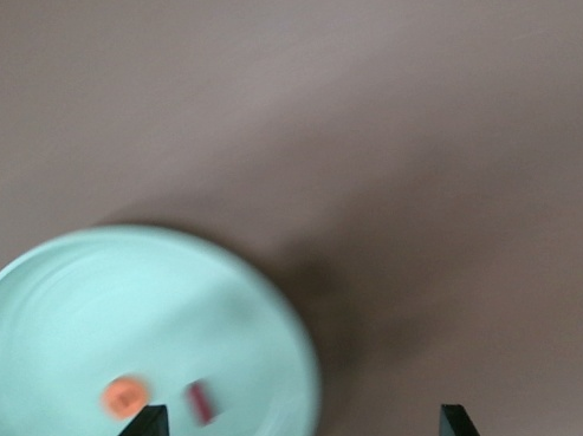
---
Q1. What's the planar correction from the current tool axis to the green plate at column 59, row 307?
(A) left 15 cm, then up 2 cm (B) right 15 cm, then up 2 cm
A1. A

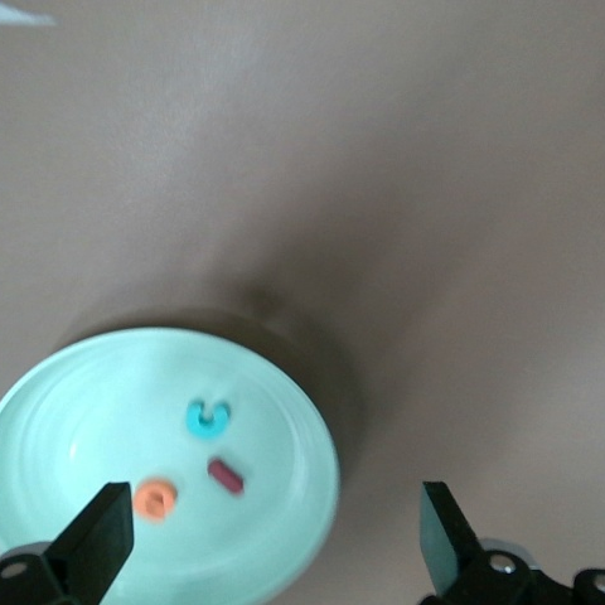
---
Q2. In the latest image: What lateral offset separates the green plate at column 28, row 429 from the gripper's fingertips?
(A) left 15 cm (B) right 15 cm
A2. A

